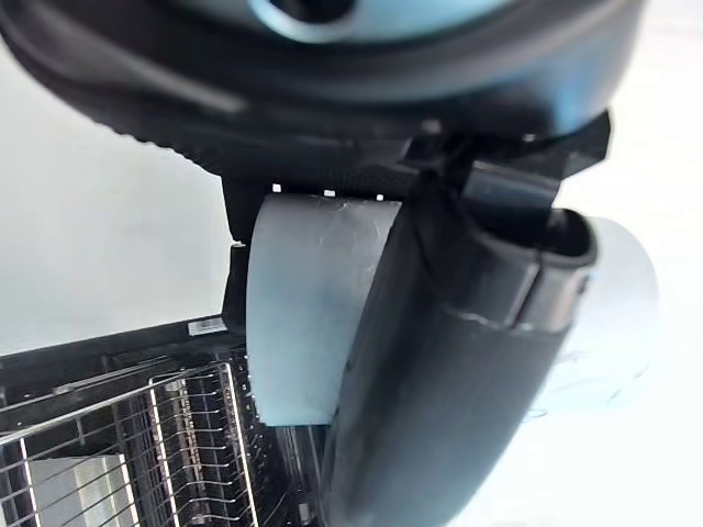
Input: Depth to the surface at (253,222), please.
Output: 0.106 m
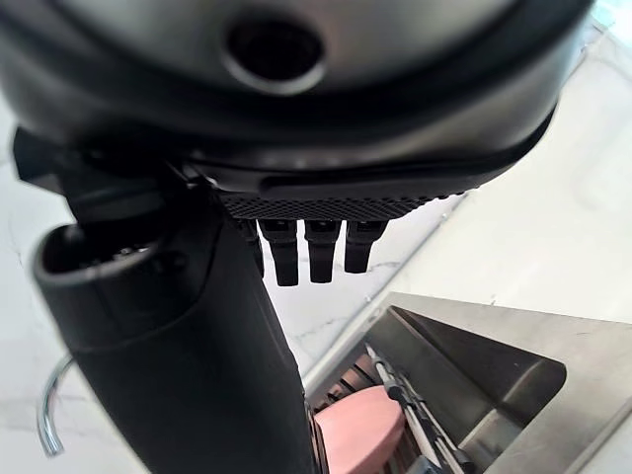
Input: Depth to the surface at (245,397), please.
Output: 0.061 m
